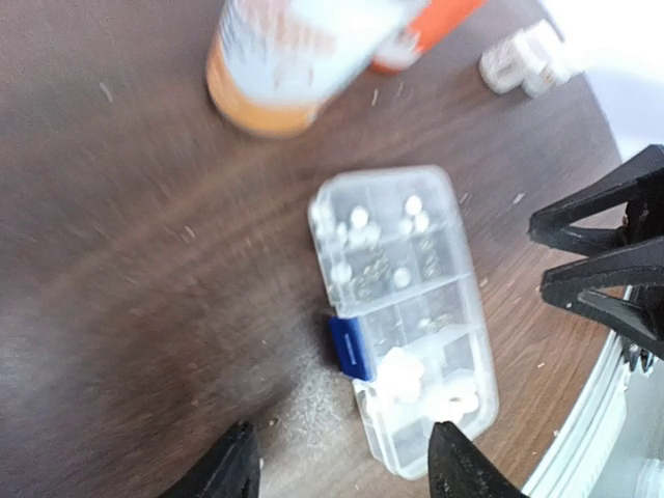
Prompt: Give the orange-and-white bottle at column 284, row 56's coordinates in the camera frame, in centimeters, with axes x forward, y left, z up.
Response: (9.1, 1.7, 6.0)

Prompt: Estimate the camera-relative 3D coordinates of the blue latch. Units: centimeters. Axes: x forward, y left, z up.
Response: (12.8, -0.3, -3.1)

